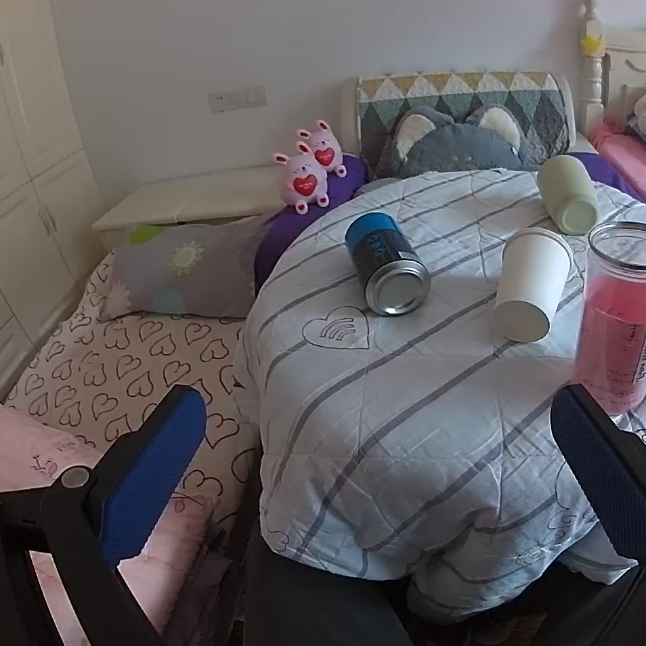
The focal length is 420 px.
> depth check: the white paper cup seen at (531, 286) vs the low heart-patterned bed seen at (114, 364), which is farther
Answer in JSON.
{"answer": "low heart-patterned bed"}
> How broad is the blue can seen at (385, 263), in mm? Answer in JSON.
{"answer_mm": 59}
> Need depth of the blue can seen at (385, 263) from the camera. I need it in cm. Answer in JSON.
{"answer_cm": 37.9}
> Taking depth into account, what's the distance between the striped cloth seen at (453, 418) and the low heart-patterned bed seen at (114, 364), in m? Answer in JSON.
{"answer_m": 1.064}
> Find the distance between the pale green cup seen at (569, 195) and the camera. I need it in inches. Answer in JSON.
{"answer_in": 18.3}
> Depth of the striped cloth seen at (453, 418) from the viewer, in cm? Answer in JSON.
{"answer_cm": 29.4}
